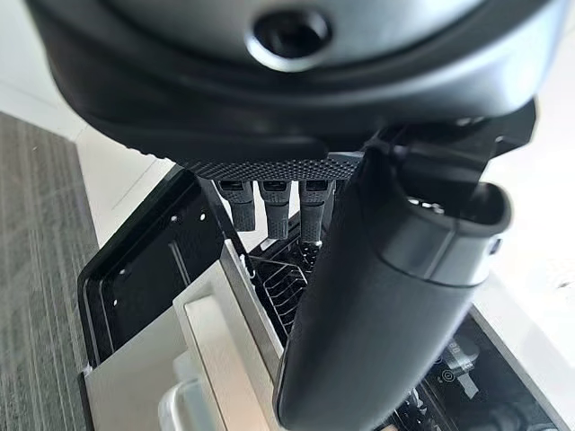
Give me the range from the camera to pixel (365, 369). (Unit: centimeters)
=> 6.9
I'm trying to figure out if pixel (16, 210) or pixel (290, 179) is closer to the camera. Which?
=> pixel (290, 179)
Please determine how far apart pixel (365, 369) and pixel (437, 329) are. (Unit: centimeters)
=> 2.1
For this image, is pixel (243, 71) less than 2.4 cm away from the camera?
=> No
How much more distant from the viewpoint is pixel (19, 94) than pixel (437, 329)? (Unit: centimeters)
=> 71.5
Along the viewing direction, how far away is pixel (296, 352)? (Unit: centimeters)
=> 8.2
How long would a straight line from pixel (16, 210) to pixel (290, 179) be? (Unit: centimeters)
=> 90.3
